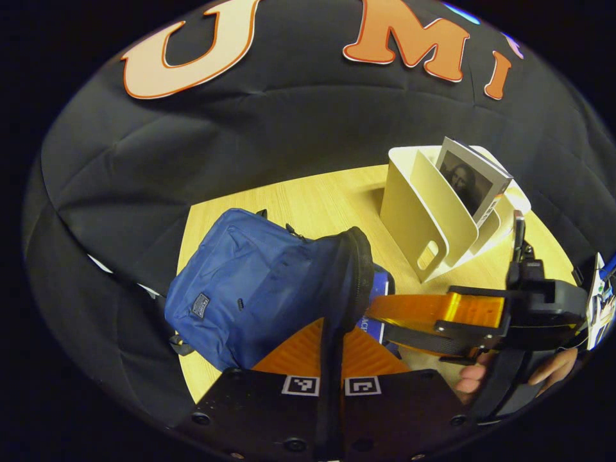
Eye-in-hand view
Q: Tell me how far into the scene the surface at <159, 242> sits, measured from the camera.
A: about 0.570 meters
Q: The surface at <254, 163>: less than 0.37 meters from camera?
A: no
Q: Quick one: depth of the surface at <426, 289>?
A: about 0.346 meters
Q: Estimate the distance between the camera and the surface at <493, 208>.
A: about 0.268 meters
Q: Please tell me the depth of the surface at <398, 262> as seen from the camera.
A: about 0.402 meters
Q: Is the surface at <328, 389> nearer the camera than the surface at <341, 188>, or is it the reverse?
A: the surface at <328, 389>
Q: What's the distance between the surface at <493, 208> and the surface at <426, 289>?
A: about 0.230 meters
